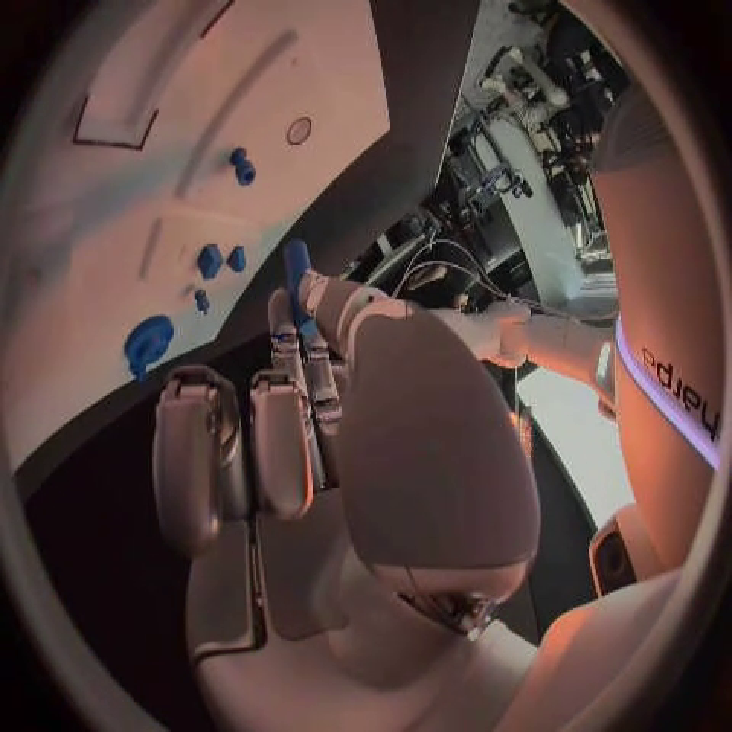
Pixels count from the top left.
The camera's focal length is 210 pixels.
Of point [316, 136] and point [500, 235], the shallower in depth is point [316, 136].
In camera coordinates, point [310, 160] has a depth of 15.6 centimetres.
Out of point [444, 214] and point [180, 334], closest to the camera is point [180, 334].
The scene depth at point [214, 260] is 14.6 centimetres.
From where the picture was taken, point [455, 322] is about 36.2 centimetres away.
